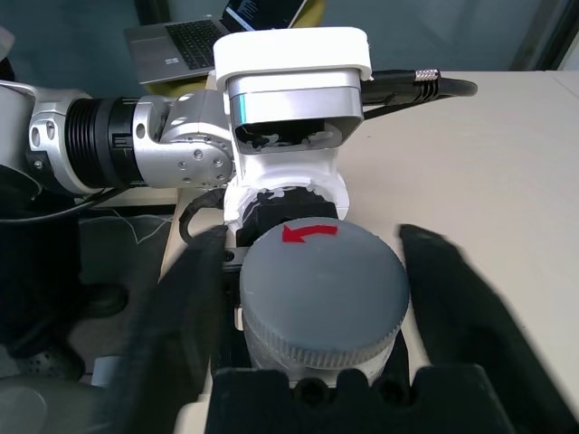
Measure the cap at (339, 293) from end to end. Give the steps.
Actual span ≈ 5.1 cm
Edge pixels: (241, 293), (408, 293)
Apparent span = 408 − 241 = 167 px
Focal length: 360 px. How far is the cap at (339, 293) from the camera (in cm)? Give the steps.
Depth = focal length × actual span / apparent span = 360 × 5.1 / 167 = 11.0 cm
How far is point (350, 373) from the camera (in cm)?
6.4
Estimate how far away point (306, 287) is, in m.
0.110
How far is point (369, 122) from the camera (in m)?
0.502
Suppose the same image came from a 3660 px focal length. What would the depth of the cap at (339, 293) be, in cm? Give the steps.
Depth = focal length × actual span / apparent span = 3660 × 5.1 / 167 = 111.8 cm
